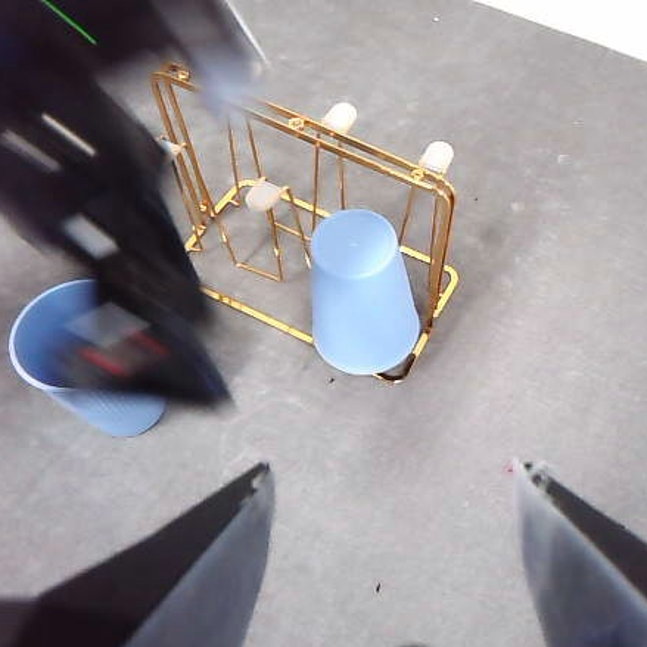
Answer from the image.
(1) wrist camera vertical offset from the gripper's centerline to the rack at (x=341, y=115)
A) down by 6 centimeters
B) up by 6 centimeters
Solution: B) up by 6 centimeters
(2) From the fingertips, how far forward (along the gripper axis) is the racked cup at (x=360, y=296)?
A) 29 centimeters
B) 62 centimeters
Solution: A) 29 centimeters
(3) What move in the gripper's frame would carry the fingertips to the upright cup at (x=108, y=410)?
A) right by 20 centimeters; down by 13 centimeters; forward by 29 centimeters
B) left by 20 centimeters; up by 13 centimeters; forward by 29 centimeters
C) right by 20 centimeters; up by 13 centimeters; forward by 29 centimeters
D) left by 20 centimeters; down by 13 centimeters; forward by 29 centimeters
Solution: D) left by 20 centimeters; down by 13 centimeters; forward by 29 centimeters
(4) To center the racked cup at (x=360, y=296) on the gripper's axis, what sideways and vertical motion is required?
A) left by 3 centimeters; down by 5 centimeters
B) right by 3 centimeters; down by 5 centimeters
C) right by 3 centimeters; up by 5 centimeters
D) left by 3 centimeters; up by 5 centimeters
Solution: A) left by 3 centimeters; down by 5 centimeters
